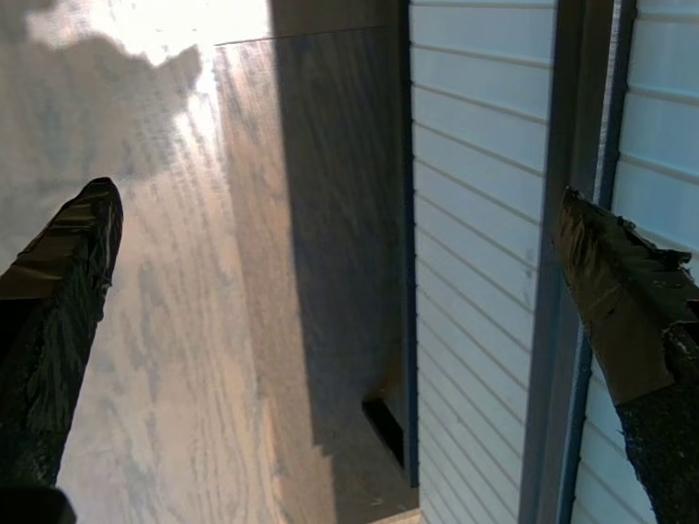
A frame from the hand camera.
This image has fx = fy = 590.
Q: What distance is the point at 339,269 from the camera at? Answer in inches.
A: 19.7 in
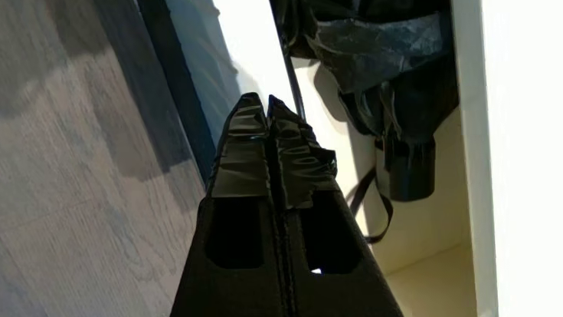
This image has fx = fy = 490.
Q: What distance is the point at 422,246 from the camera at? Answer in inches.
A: 16.7 in
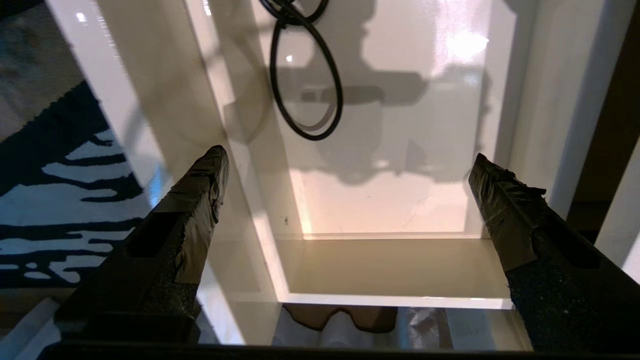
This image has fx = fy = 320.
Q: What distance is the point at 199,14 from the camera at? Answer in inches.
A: 6.5 in
